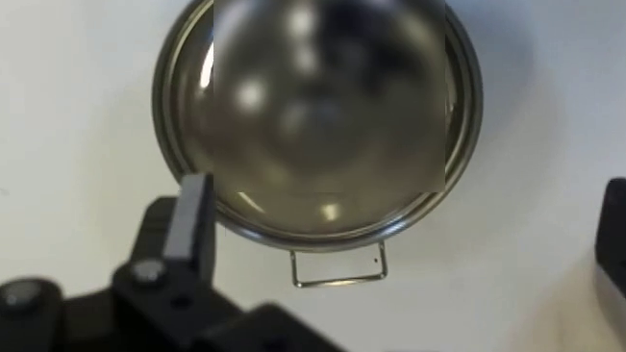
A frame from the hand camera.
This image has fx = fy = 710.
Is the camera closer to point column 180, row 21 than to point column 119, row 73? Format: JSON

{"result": true}

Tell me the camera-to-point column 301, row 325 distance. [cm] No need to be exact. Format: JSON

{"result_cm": 10}

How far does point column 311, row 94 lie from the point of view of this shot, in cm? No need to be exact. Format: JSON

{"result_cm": 19}

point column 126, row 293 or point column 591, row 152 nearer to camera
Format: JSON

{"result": "point column 126, row 293"}

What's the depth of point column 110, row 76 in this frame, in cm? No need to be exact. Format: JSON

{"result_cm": 25}

